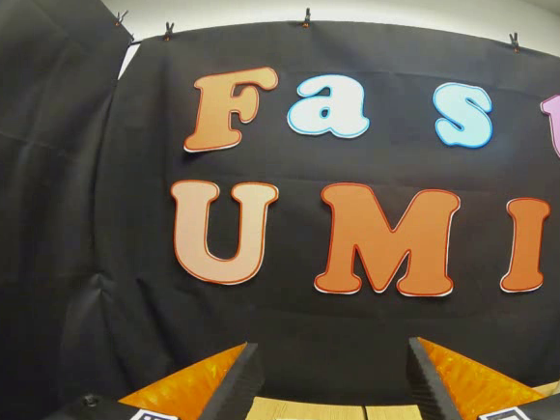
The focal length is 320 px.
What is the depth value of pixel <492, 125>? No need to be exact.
0.73 m

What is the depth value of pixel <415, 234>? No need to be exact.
0.72 m

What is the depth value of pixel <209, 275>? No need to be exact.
0.81 m

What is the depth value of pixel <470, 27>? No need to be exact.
1.11 m

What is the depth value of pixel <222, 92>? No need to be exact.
0.96 m

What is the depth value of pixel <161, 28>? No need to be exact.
1.38 m

